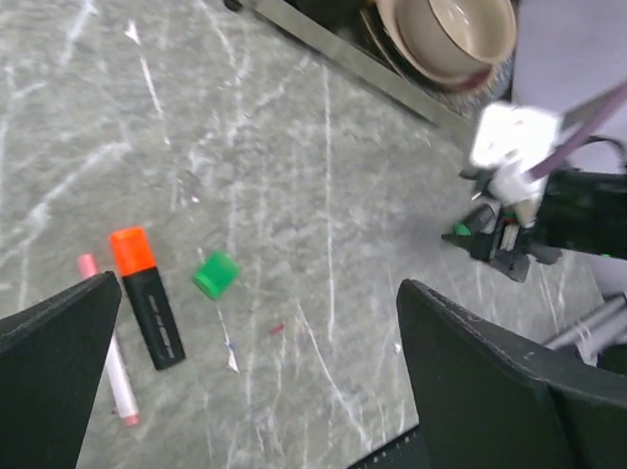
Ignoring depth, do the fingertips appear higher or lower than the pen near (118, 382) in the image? higher
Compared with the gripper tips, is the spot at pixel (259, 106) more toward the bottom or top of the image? top
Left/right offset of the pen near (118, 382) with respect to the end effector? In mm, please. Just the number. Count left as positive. +104
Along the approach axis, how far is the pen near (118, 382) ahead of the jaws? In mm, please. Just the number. 47
